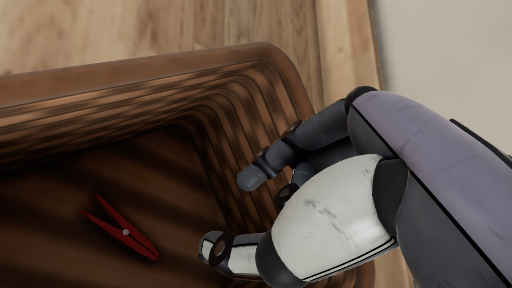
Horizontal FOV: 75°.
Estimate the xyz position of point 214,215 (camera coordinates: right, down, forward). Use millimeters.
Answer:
(-43, 74, 347)

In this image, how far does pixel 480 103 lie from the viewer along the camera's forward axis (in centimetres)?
37.6

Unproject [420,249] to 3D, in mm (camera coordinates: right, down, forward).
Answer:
(32, 20, 64)

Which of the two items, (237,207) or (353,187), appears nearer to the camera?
(353,187)

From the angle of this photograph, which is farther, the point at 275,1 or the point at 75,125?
the point at 275,1

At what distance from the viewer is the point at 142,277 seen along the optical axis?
0.286 meters

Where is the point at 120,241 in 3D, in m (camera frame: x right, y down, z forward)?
(-0.112, 0.081, 0.277)

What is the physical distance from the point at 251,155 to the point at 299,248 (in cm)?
21.5

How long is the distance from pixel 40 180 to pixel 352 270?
9.88 inches

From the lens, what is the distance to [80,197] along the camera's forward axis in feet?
0.887

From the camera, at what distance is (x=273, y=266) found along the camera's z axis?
93 millimetres

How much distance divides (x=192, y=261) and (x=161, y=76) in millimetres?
203

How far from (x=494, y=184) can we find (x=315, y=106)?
1.533ft

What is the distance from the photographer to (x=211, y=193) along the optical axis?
34.9 cm

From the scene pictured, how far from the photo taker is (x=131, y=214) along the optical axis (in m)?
0.293

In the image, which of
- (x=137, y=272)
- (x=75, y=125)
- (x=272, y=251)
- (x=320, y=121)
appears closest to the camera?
(x=272, y=251)

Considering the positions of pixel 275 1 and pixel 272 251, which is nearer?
pixel 272 251

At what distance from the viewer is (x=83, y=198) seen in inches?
10.69

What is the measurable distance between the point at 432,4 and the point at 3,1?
1.569 feet

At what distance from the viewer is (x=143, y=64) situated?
17.0 centimetres

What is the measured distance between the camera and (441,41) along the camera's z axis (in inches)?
16.68

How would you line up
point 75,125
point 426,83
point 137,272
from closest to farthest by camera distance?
point 75,125 → point 137,272 → point 426,83

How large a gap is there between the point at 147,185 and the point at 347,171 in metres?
0.260
